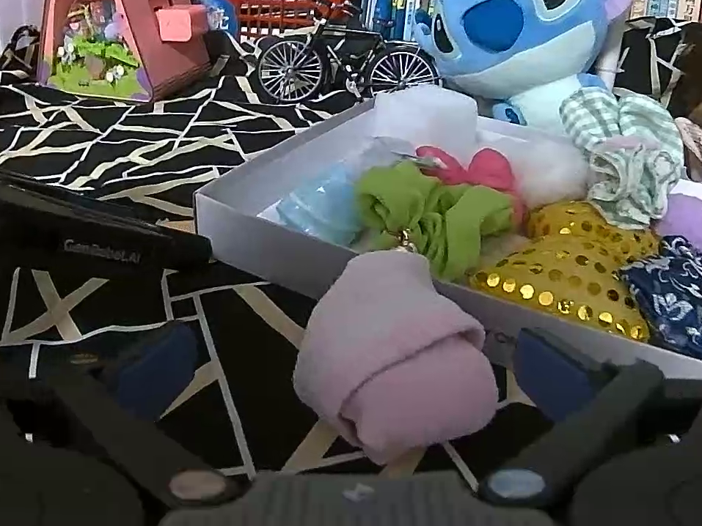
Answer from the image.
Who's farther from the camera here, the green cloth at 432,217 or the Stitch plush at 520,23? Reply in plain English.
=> The Stitch plush, I'd say.
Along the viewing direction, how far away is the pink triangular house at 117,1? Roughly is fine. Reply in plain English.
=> Maybe 47 cm.
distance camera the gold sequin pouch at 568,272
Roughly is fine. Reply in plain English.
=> Depth: 22 cm.
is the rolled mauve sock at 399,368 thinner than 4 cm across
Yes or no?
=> no
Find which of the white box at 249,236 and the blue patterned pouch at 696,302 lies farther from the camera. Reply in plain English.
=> The white box.
